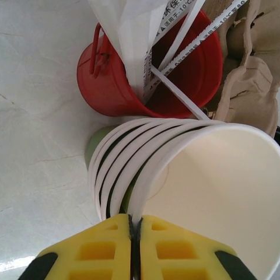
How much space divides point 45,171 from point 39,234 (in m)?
0.07

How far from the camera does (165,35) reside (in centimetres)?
19.6

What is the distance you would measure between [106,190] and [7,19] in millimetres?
202

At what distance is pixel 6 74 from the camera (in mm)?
216

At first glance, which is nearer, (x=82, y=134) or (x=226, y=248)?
(x=226, y=248)

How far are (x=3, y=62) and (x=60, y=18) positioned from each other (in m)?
0.07

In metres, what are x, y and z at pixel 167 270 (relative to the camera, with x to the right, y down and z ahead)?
(0.007, 0.032, 0.056)

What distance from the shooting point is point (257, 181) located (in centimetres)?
12.8

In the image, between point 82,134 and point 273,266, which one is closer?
point 273,266

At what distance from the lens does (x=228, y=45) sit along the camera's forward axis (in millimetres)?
239

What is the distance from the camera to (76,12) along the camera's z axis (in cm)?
24.2

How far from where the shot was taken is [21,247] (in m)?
0.24

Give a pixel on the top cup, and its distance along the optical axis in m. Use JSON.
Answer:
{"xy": [224, 199], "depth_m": 0.148}

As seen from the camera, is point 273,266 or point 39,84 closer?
point 273,266

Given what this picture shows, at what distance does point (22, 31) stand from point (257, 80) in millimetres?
238

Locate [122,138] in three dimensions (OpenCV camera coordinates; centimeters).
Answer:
(-1.1, -0.1, 14.2)

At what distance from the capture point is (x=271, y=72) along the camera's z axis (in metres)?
0.25

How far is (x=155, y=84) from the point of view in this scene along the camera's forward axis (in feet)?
0.75
